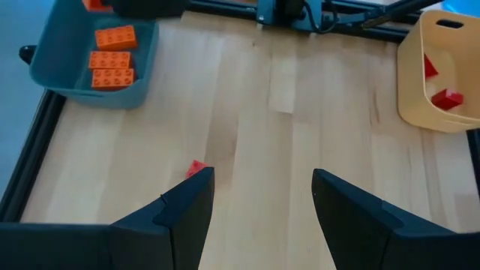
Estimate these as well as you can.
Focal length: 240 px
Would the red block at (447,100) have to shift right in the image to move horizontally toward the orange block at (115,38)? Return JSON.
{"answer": "no"}
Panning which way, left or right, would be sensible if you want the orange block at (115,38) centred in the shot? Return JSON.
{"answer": "left"}
